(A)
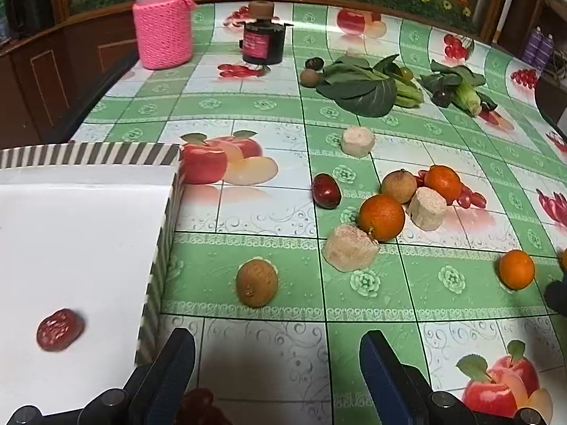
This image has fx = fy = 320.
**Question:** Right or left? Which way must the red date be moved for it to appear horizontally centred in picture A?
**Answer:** Right.

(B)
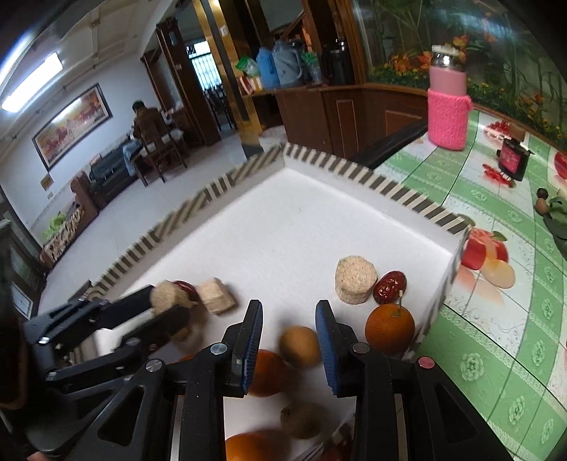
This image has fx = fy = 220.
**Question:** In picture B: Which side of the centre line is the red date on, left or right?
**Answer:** Right.

